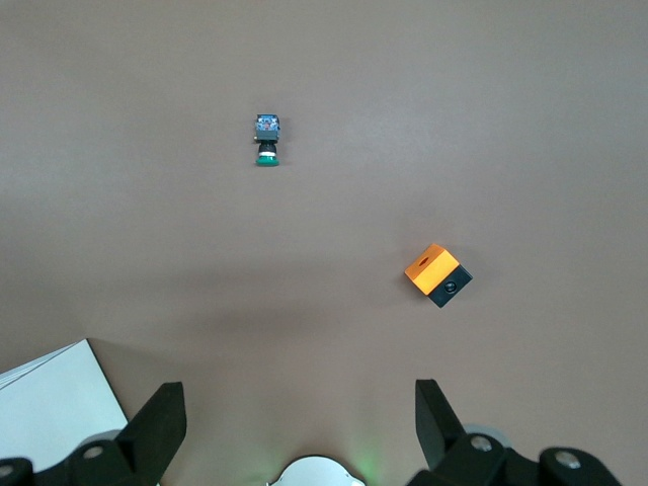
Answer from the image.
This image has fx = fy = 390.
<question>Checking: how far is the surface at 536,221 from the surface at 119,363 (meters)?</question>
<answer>0.79</answer>
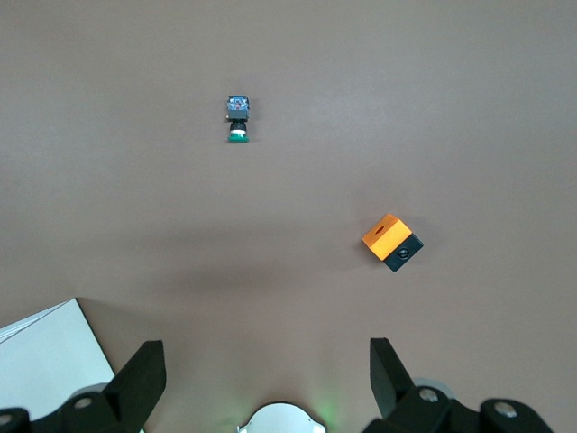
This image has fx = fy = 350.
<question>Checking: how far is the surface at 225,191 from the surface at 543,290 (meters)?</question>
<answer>0.66</answer>
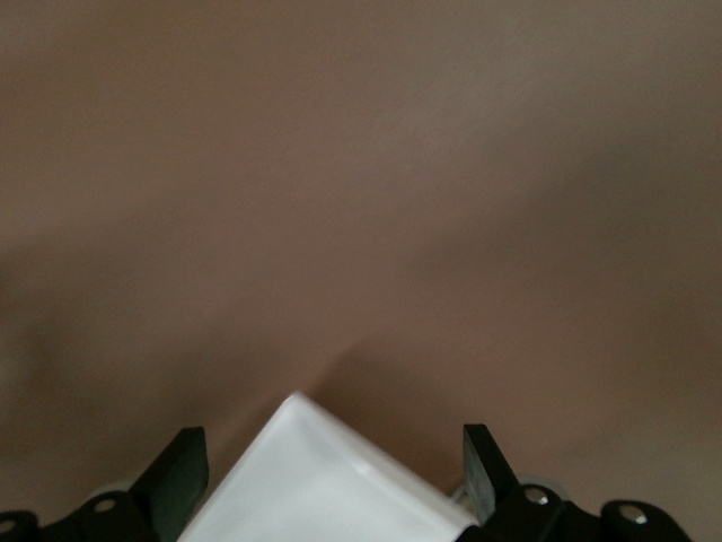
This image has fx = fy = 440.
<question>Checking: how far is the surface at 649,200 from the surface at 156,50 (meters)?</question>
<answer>0.50</answer>
